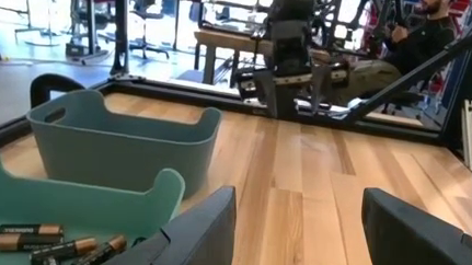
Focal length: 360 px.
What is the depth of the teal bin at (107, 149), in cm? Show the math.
Physical span ≈ 18.6 cm
Opposite edges: (33, 128), (212, 154)
Span in the image = √((212 − 33)² + (154 − 128)²) = 181 px
Distance from the camera = focal length × physical span / span in the image = 360 × 18.6 / 181 = 37.0 cm
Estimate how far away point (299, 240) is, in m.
0.383
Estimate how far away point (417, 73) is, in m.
0.725
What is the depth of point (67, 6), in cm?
366.6
